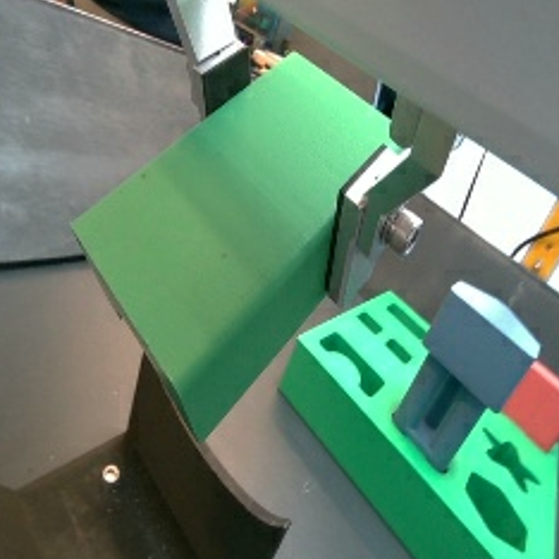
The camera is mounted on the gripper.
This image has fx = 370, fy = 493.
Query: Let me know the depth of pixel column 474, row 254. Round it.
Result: about 52cm
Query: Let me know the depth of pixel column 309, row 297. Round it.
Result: about 12cm
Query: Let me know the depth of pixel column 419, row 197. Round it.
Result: about 56cm
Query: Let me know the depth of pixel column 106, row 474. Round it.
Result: about 22cm
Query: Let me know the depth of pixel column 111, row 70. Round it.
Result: about 43cm
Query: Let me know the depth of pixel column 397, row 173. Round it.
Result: about 10cm
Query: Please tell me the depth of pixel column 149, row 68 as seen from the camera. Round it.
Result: about 47cm
